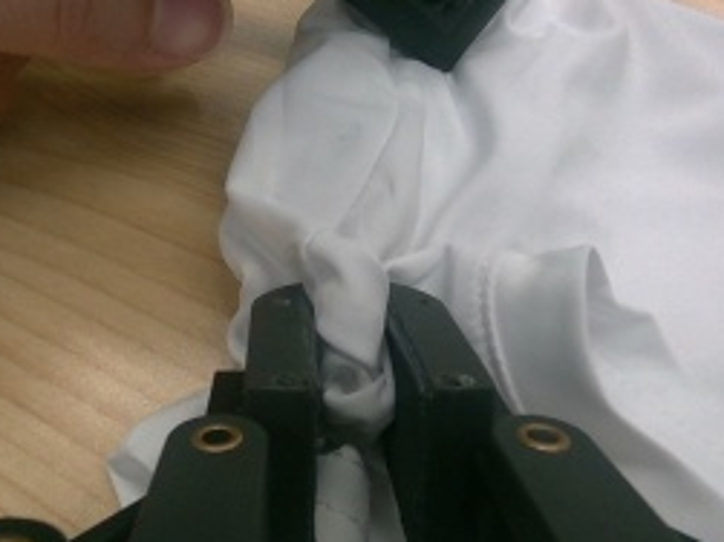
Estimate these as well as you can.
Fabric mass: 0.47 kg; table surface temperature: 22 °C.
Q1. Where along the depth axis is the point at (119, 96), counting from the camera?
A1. approximately 151mm

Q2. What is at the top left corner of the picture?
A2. It is part of a person's hand.

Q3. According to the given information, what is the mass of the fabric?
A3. 0.47 kg

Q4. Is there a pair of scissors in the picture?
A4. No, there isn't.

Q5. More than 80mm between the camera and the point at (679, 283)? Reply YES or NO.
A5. YES

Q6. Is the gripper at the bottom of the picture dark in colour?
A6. Yes, the gripper's jaws are dark.

